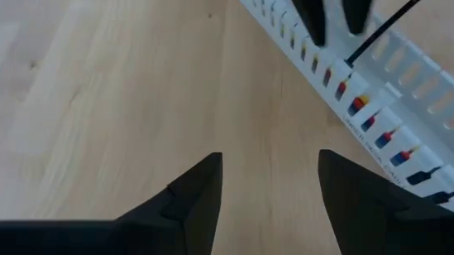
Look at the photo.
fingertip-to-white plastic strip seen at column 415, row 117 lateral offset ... 11.9 centimeters right
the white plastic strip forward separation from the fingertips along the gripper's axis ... 9.3 centimeters
